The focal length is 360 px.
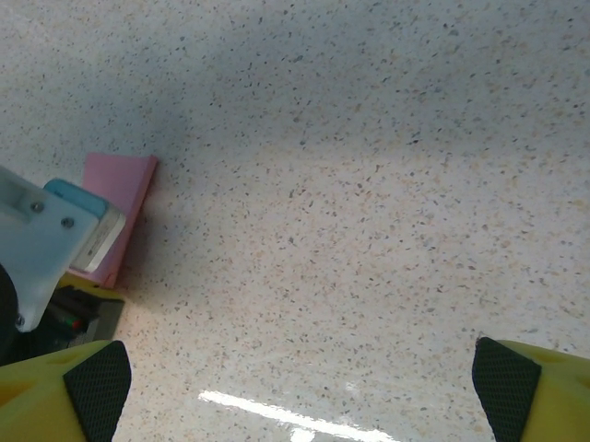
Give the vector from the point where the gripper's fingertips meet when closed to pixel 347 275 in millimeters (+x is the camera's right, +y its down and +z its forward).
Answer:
(31, -1, 141)

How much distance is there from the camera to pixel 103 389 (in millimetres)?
82

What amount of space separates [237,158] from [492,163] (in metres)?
0.170

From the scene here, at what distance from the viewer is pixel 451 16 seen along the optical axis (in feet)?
0.718

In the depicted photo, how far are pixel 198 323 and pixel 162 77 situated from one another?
20.4cm

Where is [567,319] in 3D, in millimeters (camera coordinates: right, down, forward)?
(144, 50, 190)

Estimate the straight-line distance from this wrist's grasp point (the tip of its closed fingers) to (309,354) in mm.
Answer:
157

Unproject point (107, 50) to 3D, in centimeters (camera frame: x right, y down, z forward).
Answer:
(-17.2, -15.9, 32.6)

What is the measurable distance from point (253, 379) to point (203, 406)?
0.050 m

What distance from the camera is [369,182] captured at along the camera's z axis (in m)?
0.232

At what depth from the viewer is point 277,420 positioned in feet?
0.810

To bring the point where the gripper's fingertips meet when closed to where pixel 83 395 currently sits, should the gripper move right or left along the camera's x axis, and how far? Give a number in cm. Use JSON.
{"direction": "left", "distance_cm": 4.6}

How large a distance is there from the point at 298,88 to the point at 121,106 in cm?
16.8

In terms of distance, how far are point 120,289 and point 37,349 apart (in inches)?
4.53

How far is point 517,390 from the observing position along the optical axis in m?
0.076

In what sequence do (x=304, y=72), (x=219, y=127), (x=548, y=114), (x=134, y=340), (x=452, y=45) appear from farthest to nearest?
1. (x=134, y=340)
2. (x=219, y=127)
3. (x=304, y=72)
4. (x=452, y=45)
5. (x=548, y=114)

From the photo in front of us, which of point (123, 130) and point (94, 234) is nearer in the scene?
point (94, 234)

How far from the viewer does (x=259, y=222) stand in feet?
0.852

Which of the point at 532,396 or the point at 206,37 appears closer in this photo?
the point at 532,396

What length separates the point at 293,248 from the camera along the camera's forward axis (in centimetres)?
24.9

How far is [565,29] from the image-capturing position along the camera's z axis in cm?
19.7

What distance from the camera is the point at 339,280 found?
23.6 cm

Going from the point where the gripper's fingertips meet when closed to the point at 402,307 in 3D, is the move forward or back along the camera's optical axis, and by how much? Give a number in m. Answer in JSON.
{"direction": "forward", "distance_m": 0.128}

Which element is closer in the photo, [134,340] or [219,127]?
[219,127]

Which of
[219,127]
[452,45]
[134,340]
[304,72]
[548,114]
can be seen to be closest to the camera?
[548,114]

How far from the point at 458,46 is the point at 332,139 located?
0.094m

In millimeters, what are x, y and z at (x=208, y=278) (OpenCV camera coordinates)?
(-66, 41, 273)
